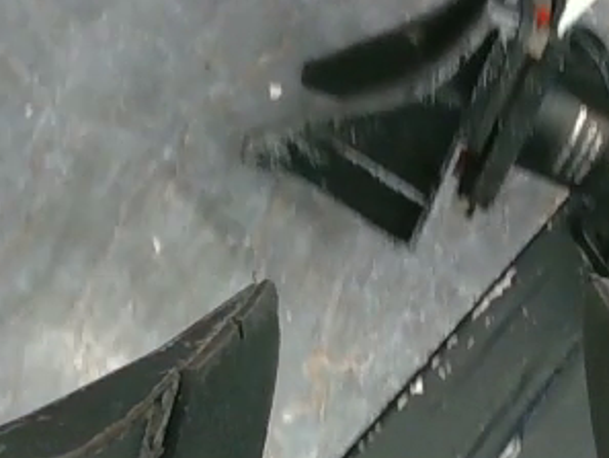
The distance between the lens and the point at column 538, row 335 is 0.434 m.
Measured from the camera, the point at column 335, row 25 is 0.424 m away.
The distance separating the point at column 530, row 58 and the point at column 460, row 284 is roughly 0.172 m.
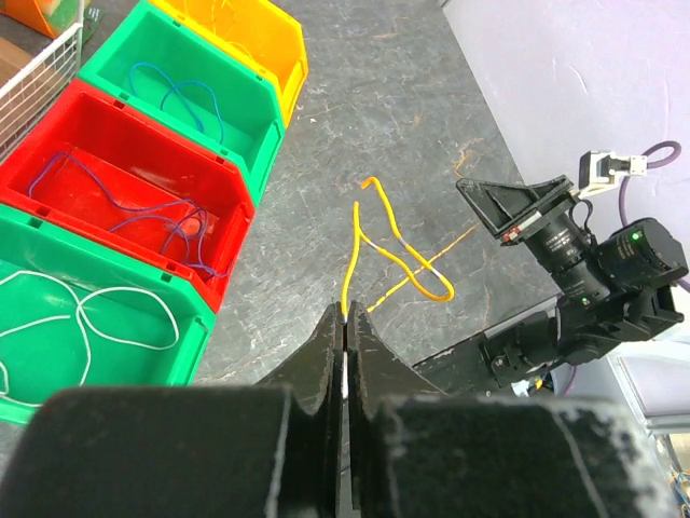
The distance between the lens and the point at column 646, row 121 is 0.734 m.
Measured from the camera, the point at column 578, row 485 is 0.029 m away.
The distance separating the point at column 152, row 366 and the point at column 578, row 485 is roughly 0.375 m.
